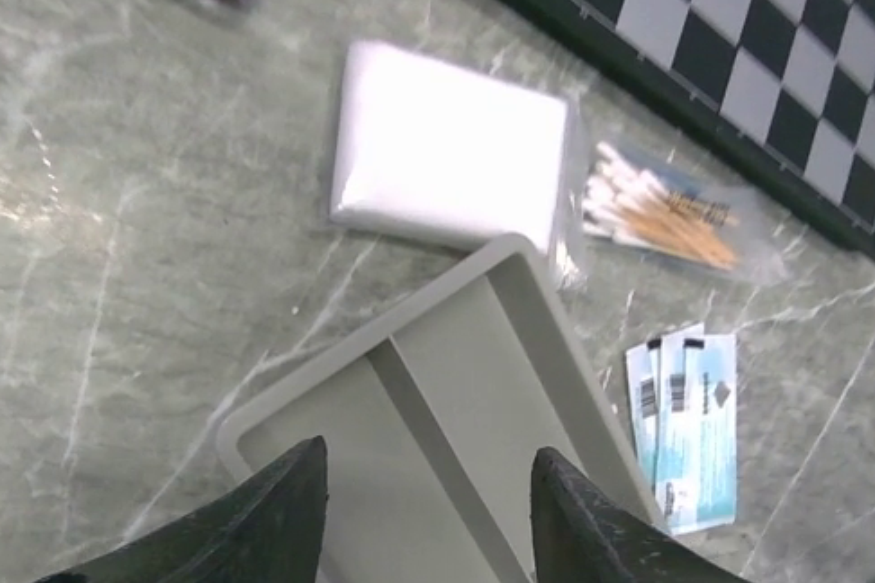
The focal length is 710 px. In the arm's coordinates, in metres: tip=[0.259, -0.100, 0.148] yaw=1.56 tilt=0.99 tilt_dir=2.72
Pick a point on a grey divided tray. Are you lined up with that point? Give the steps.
Grey divided tray: pixel (436, 405)
Where the gripper would land, going straight down: (261, 419)
Error right in the picture: about 0.075 m
Error up in the picture: about 0.004 m
Picture right, in the arm's axes = (cos(yaw), sin(yaw)) = (cos(1.56), sin(1.56)) = (0.011, 1.000)
Picture up, in the arm's axes = (-sin(yaw), cos(yaw)) = (-1.000, 0.011)
Move = error right * picture right + error up * picture up = 0.075 * (0.011, 1.000) + 0.004 * (-1.000, 0.011) = (-0.003, 0.075) m
Goal = tip + move = (0.259, -0.100) + (-0.003, 0.075) = (0.256, -0.025) m
Length of the move = sqrt((-0.003)^2 + 0.075^2) = 0.075 m
Lined up (within 0.02 m)? 0.075 >= 0.02, so no
